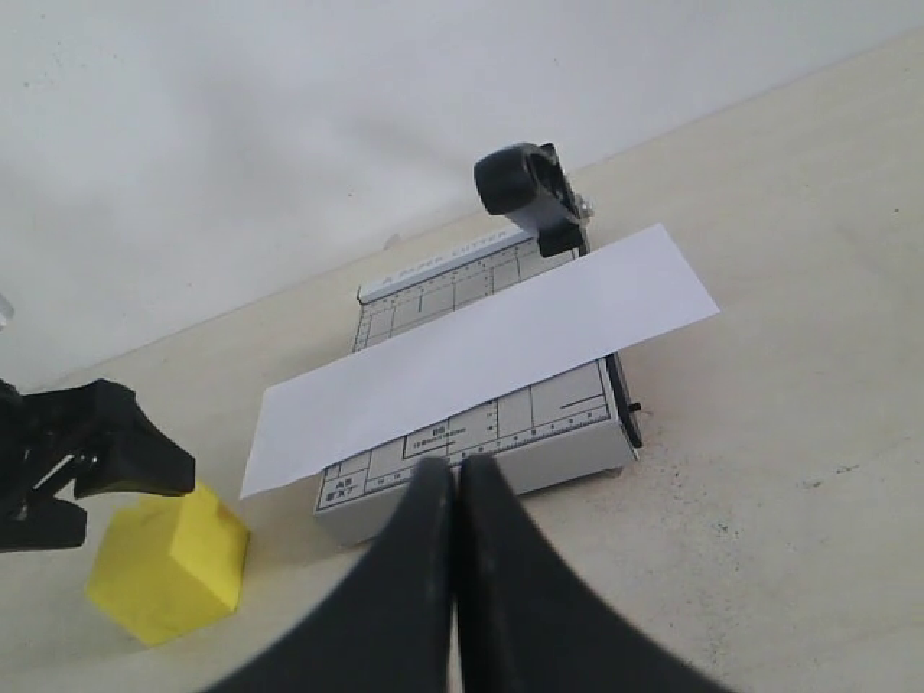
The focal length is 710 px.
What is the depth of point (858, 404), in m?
0.342
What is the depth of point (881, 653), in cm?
25.9
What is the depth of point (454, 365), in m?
0.443
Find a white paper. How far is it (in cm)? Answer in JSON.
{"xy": [633, 289], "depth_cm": 42.0}
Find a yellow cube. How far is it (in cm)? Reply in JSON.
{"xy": [168, 569], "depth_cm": 39.4}
